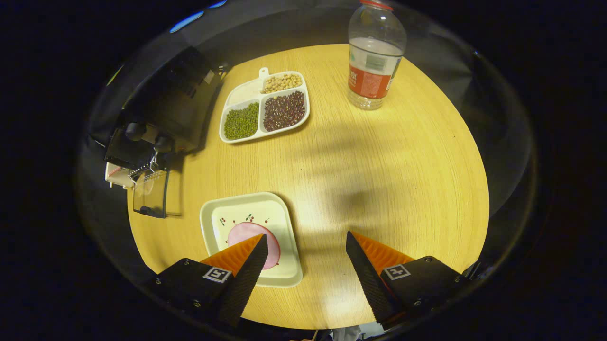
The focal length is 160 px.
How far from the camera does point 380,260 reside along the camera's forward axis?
0.269 feet

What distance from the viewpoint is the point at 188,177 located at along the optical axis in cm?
23.2

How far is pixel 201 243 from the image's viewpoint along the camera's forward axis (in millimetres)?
195

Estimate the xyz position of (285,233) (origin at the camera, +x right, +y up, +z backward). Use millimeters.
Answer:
(-23, -83, -173)

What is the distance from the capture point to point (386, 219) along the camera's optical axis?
0.155m

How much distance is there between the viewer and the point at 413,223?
14.5 centimetres

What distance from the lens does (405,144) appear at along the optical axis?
169 millimetres

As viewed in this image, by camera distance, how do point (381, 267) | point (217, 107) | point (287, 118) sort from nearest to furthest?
point (381, 267) → point (287, 118) → point (217, 107)

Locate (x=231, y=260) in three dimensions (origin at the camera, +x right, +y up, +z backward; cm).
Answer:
(-5.4, -7.3, -8.5)

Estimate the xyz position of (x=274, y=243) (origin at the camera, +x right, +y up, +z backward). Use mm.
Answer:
(-37, -99, -169)

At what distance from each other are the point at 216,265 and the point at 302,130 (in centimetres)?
20.0

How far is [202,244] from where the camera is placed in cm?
19.4

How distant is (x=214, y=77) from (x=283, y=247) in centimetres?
41.6

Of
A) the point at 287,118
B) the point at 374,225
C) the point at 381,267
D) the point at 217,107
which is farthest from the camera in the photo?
the point at 217,107

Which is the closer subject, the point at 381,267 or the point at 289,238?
the point at 381,267

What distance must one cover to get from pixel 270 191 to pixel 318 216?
2.76 inches

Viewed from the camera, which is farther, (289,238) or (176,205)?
(176,205)

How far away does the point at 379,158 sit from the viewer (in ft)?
0.569

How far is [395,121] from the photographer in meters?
0.179

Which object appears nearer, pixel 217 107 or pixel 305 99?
pixel 305 99

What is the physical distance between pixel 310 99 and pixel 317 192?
162 millimetres

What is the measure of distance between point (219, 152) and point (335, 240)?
0.231 metres

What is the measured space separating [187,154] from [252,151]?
0.176 metres
